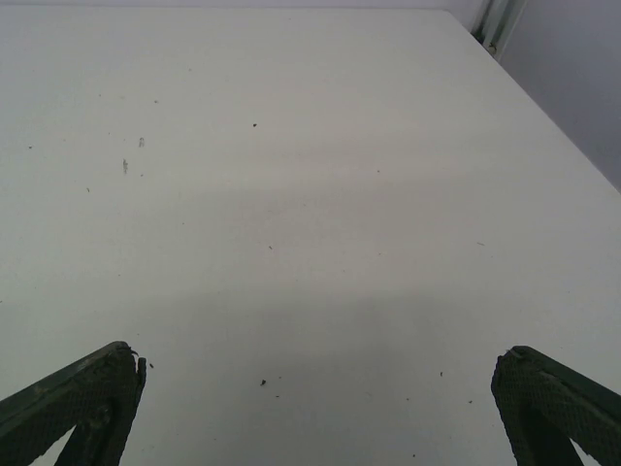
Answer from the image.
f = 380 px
The spot at pixel (x=474, y=395) is how far from the camera? No need to be exact. Tell me briefly.
Estimated at 6 inches.
If I drew a straight line from the spot at pixel (x=310, y=168) to the spot at pixel (x=431, y=372), how long would it be? No need to be exact. Answer in a sentence.
I get 5 inches.
Which is farther out, the spot at pixel (x=240, y=222) or the spot at pixel (x=431, y=372)? Answer in a sentence.
The spot at pixel (x=240, y=222) is the more distant one.
distance from the spot at pixel (x=99, y=400) to the spot at pixel (x=240, y=222)? No need to be exact. Answer in a sentence.
I'd say 5 inches.
Where along the depth axis is the spot at pixel (x=310, y=168), counting from the camera? No need to be exact. Answer in a sentence.
It's about 10 inches away.
Farther one, the spot at pixel (x=99, y=400) or the spot at pixel (x=276, y=170)? Answer in a sentence.
I'd go with the spot at pixel (x=276, y=170).
